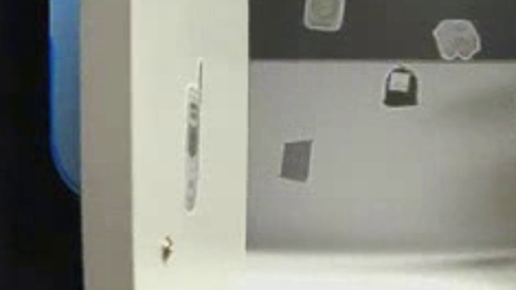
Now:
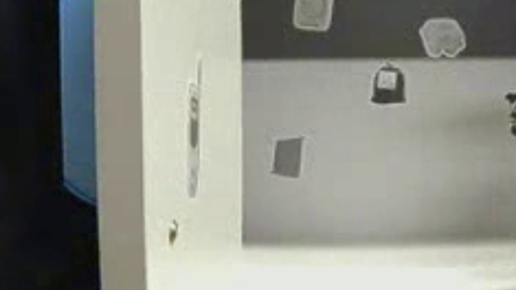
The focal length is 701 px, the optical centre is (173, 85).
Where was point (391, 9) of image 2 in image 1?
[405, 9]
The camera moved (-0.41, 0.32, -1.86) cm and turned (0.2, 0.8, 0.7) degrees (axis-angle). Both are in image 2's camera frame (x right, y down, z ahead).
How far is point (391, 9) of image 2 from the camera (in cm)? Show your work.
In image 1: (405, 9)
Lens distortion: too large to triangulate
Estimated depth ≈ 69.0 cm
